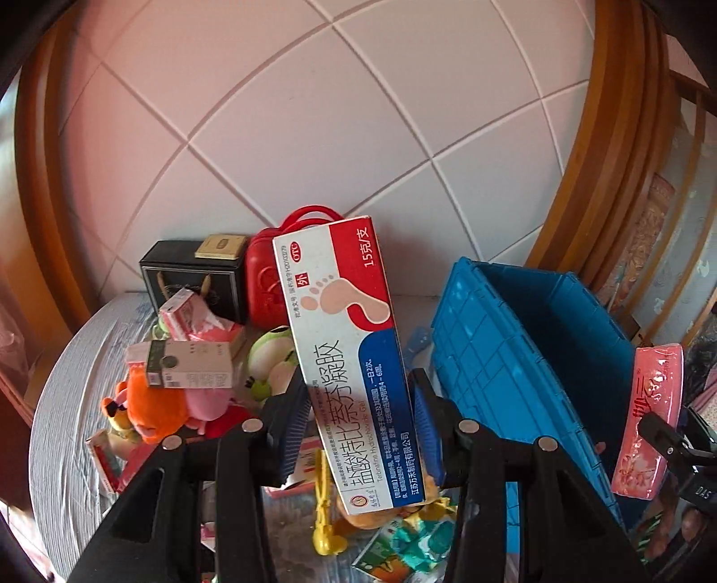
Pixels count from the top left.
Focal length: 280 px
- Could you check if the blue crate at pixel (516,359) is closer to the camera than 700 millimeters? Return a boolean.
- True
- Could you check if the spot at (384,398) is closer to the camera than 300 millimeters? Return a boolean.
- True
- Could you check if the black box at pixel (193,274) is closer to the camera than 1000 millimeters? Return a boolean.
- True
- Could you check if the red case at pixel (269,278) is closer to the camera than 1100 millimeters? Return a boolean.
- True
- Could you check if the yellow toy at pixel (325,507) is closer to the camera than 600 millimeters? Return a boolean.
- True
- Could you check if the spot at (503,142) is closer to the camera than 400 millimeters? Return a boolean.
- False
